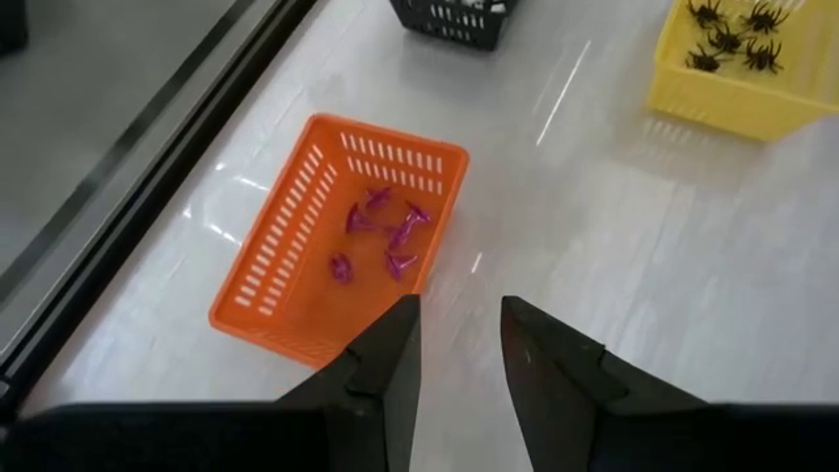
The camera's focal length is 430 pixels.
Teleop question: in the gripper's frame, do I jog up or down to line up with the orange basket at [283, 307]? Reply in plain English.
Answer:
In the tool frame, pointing straight at the orange basket at [283, 307] requires the gripper to move down.
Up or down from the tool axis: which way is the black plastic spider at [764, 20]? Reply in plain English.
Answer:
To aim directly at the black plastic spider at [764, 20], the end effector must shift, in its own frame, up.
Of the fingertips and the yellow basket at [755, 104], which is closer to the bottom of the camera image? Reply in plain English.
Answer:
The fingertips are nearer the bottom of the camera image than the yellow basket at [755, 104].
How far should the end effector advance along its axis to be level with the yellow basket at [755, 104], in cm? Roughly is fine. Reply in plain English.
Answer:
Only counting the approach direction, the yellow basket at [755, 104] is forward of the fingertip plane by 19 cm.
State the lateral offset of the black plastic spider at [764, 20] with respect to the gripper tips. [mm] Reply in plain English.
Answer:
Relative to the jaws, the side-to-side position of the black plastic spider at [764, 20] is 261 mm right.
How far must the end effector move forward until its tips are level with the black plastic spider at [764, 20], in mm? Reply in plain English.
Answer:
Along the tool axis, the black plastic spider at [764, 20] sits beyond the tool tip by 279 mm.
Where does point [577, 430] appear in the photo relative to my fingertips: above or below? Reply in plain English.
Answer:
In the photo, point [577, 430] is below the fingertips.
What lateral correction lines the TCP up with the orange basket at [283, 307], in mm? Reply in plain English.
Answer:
The sideways correction needed to align the end effector with the orange basket at [283, 307] is 108 mm left.
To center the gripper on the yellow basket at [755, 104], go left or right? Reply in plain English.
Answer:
The side of the gripper that the yellow basket at [755, 104] is on is the right.
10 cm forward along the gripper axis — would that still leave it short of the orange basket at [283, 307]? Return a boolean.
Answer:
true
